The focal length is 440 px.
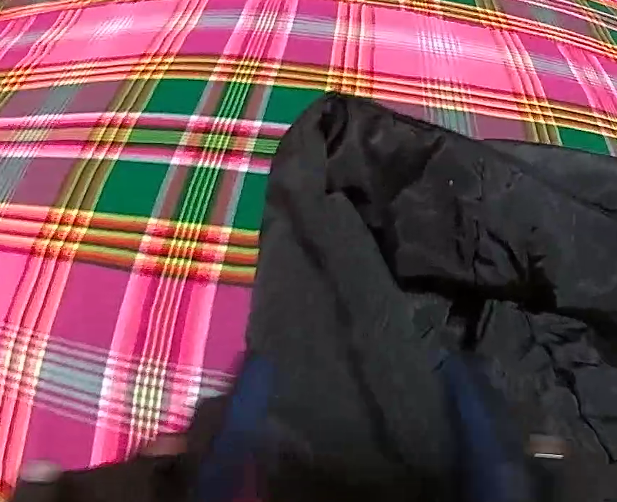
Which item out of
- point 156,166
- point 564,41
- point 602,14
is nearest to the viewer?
point 156,166

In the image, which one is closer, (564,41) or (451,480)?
(451,480)

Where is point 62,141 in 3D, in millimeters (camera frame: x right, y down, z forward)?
(-156, -67, 238)

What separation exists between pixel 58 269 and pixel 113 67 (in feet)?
0.548

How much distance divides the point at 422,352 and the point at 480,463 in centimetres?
4.3

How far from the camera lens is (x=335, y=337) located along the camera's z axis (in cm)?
11.9

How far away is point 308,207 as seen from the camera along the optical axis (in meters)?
0.124

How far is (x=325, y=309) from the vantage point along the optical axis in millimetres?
120

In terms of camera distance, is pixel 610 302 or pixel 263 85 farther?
pixel 263 85

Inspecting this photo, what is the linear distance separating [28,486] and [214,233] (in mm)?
151

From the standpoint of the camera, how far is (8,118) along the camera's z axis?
254 millimetres

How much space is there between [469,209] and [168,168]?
0.515ft

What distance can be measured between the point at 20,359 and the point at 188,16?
0.925 ft

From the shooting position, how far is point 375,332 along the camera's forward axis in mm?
118

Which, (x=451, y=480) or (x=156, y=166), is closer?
(x=451, y=480)

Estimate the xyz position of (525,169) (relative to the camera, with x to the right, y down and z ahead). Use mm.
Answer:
(89, -34, 162)

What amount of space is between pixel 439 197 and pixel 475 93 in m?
0.165

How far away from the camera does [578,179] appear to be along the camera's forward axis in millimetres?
170

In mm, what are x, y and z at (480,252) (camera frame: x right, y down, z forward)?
(62, 1, 150)

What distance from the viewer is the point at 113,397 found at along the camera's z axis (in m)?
0.162

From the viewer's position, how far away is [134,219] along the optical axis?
0.682 feet

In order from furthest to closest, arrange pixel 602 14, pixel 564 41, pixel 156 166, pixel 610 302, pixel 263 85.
pixel 602 14, pixel 564 41, pixel 263 85, pixel 156 166, pixel 610 302

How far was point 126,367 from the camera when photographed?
169 millimetres
